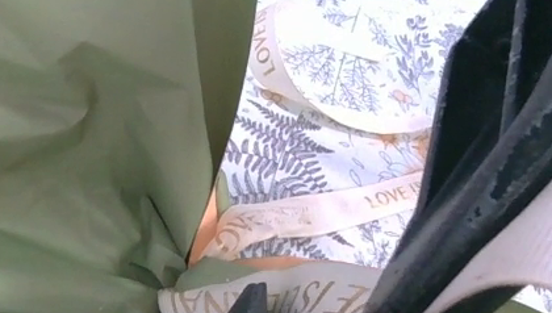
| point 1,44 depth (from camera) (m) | 0.160 |
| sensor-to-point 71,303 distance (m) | 0.182 |
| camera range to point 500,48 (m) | 0.129 |
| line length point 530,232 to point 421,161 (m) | 0.314 |
